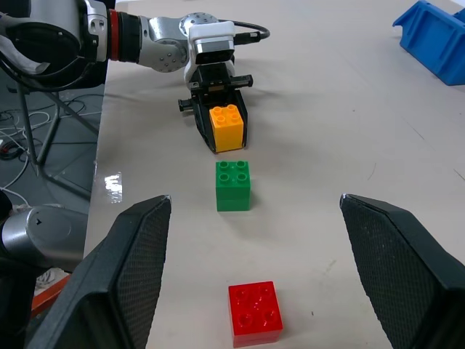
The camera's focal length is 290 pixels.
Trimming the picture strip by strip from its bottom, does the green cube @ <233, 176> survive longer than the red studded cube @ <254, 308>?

Yes.

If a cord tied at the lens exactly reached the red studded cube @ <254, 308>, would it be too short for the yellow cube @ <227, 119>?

Yes.

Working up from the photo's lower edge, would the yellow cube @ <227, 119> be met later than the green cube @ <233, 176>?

Yes.

